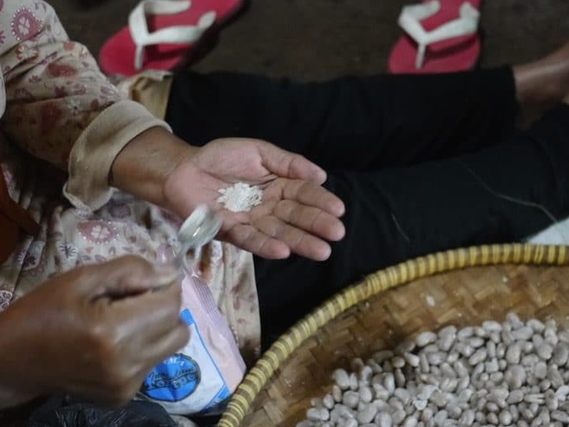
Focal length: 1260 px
(1) If I'm looking through this camera, how far away is the point at <297, 284>?
Solution: Around 134 cm
(2) The beige sleeve cuff: less than 260 cm from camera? Yes or no?
Solution: Yes
(3) camera to the black trousers distance pls
Solution: Around 151 cm
